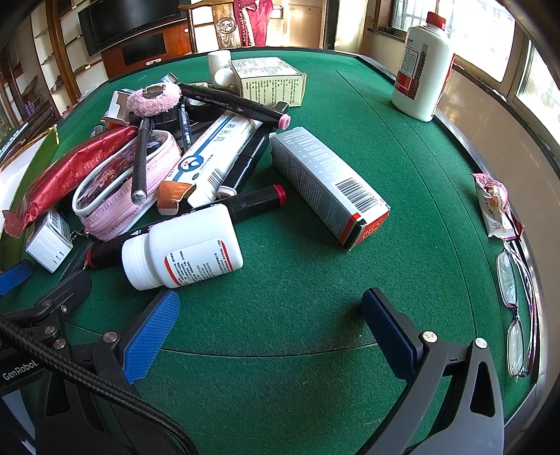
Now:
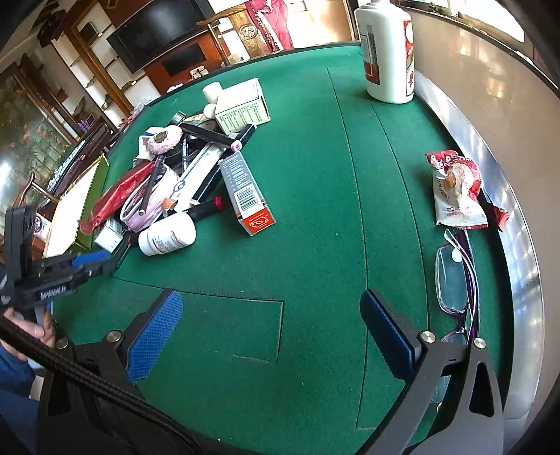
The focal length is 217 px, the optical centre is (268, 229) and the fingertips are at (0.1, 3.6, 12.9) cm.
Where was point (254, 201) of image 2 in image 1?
[371, 200]
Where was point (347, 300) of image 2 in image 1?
[461, 314]
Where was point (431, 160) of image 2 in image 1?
[476, 180]
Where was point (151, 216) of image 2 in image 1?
[135, 209]
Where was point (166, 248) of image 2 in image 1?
[193, 276]
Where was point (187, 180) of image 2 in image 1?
[204, 155]
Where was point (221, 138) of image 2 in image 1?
[259, 107]
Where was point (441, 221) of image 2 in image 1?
[493, 234]
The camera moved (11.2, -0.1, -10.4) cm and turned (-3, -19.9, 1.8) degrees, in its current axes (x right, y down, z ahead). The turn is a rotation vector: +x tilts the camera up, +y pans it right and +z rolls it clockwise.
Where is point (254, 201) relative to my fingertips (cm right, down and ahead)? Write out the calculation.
Same point in image 1: (371, 200)
Lens distortion: small
Corrected for the turn = (371, 200) rotated by (3, 19.9, -1.8) degrees = (488, 173)
Parallax in x = 488 - 254 = 234 px
Pixels from centre = 488 - 268 = 220 px
Depth = (focal length × move right - pixels from centre × move ahead) / parallax = (217 × 11.2 - 220 × (-10.4)) / 234 = (2430.4 - (-2288)) / 234 = 4718.4 / 234 = 20.2 cm
Right of the camera = (x - centre x) × depth / focal length = (254 - 268) × 20.2 / 217 = -1.3 cm
Down from the camera = (y - centre y) × depth / focal length = (201 - 229) × 20.2 / 217 = -2.6 cm
Offset = (right, down, depth) - fingertips = (-1.3, -2.6, 20.2) - (0.1, 3.6, 12.9) = (-1.4, -6.2, 7.3) cm
Between the fingers? no
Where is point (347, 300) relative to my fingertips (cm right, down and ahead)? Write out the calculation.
Same point in image 1: (461, 314)
Lens distortion: too large to triangulate
Estimated depth ≈ 15.7 cm
Right of the camera ≈ 6.2 cm
Down from the camera ≈ 5.6 cm
Offset = (right, down, depth) - fingertips = (6.2, 5.6, 15.7) - (0.1, 3.6, 12.9) = (6.1, 2.0, 2.8) cm
Between the fingers? no
